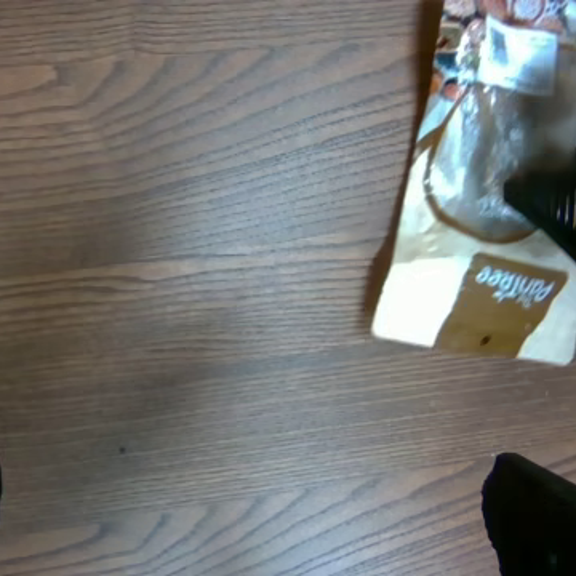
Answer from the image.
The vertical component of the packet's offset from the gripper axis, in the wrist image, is 0.057 m up.
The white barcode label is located 0.349 m from the end effector's fingertips.
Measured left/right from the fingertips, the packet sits 0.199 m right.
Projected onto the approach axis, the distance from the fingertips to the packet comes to 0.292 m.
